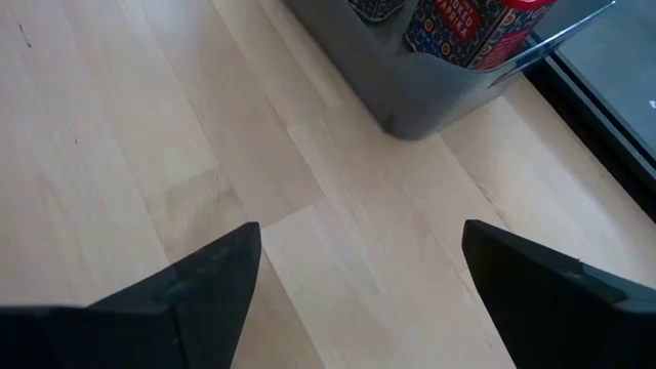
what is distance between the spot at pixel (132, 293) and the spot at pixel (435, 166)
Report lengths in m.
around 0.198 metres
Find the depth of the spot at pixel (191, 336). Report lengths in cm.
around 6.5 centimetres
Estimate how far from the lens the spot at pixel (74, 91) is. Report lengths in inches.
around 8.2 inches
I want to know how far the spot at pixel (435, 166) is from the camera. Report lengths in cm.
around 22.4 centimetres
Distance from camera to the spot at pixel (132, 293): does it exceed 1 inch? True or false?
true
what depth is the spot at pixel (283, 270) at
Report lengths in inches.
around 7.4 inches
